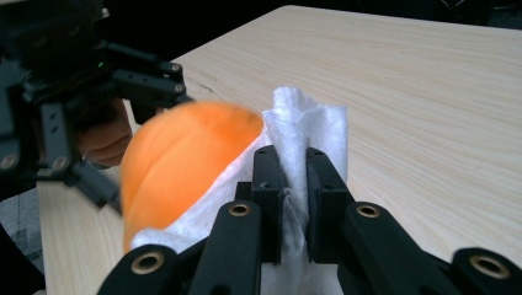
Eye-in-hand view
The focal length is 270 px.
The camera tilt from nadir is 49 deg.
